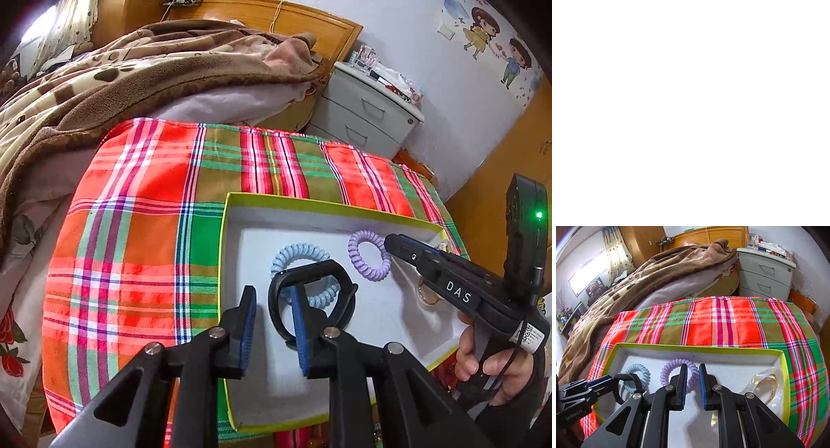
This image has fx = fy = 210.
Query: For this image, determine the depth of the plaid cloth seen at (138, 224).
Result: 0.14 m from the camera.
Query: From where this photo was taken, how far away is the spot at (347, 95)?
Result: The depth is 0.65 m.
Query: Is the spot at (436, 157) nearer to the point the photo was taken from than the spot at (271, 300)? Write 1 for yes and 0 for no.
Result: 0
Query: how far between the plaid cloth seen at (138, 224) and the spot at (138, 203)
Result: I get 0.02 m.
